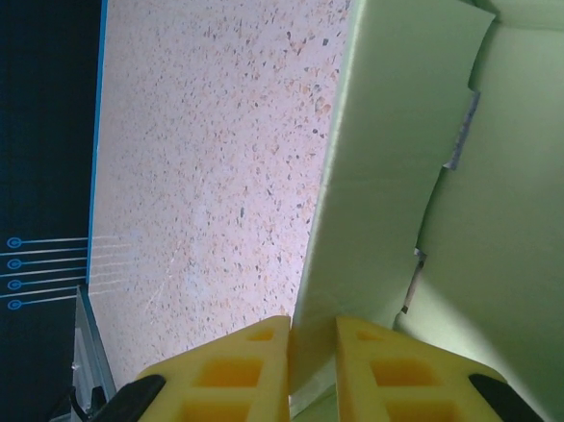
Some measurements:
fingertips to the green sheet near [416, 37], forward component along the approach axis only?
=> 0.010 m
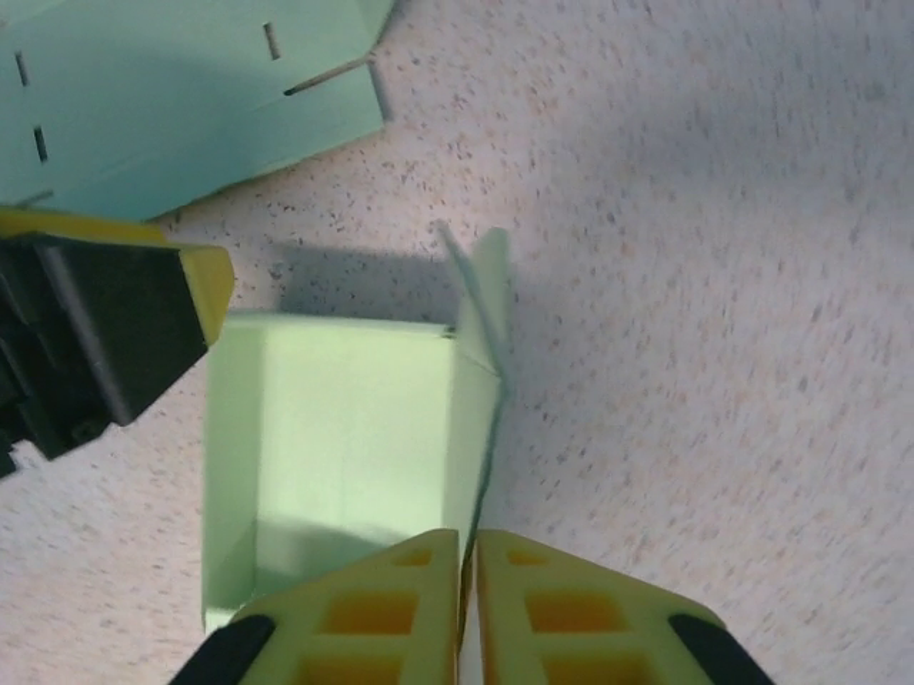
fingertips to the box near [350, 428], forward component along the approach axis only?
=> 0.165 m
